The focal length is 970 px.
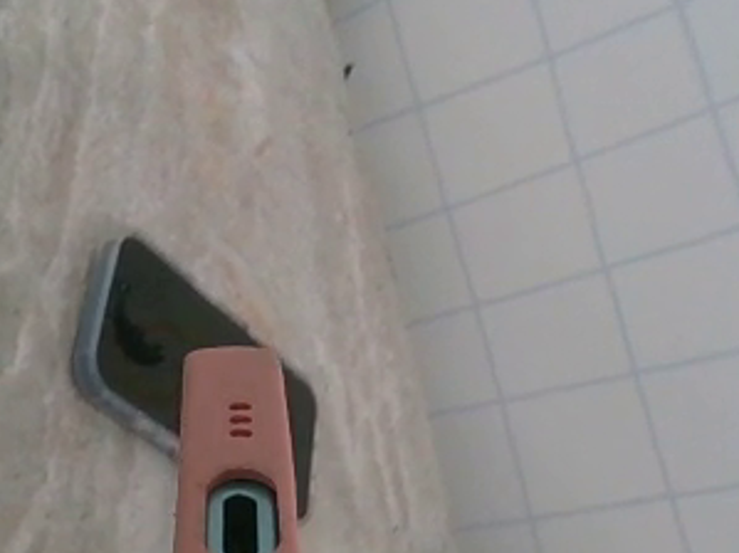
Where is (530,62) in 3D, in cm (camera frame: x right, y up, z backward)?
(10.3, 14.0, -67.4)

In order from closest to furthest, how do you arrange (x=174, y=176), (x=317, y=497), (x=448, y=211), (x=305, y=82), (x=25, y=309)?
(x=25, y=309)
(x=174, y=176)
(x=317, y=497)
(x=305, y=82)
(x=448, y=211)

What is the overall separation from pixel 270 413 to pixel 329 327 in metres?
0.435

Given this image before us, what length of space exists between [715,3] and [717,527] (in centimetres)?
31.4

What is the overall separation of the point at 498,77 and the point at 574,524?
0.983ft

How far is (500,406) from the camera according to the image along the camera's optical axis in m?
0.667

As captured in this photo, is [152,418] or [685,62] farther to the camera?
[685,62]

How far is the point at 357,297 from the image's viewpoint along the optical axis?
1.870 feet

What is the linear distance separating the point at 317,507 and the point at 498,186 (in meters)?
0.297

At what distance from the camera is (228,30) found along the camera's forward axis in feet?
1.722

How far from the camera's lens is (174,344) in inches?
14.84

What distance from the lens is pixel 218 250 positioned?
452 millimetres

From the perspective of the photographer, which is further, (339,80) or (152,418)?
(339,80)

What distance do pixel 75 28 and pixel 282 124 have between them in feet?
0.544

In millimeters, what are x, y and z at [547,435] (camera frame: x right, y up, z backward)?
(114, -105, -653)

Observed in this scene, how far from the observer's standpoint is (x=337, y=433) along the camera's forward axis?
501 mm

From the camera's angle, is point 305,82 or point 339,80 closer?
point 305,82

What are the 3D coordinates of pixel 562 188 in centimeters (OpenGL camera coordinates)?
(12.2, 5.6, -66.0)

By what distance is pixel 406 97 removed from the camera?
71.0cm

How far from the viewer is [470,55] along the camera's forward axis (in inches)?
27.23

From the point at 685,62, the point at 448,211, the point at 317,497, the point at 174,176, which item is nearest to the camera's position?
the point at 174,176

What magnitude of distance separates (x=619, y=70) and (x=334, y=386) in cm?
28.9

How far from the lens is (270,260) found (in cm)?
49.2
